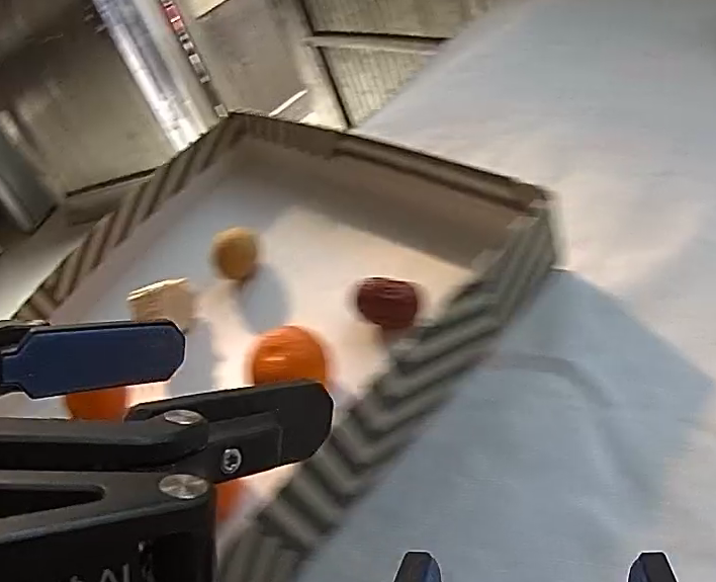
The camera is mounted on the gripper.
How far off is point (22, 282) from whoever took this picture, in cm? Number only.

223.2

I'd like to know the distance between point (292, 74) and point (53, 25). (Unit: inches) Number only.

33.9

